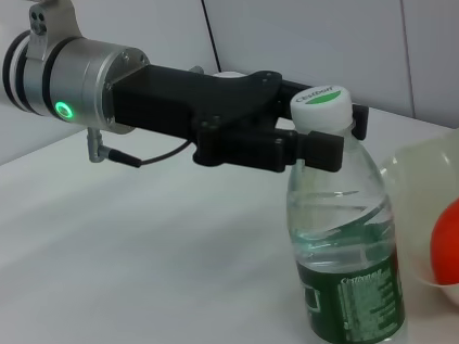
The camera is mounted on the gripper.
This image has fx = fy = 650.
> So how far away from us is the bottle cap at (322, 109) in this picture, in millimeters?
335 mm
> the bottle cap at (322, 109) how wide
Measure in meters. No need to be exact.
0.03 m
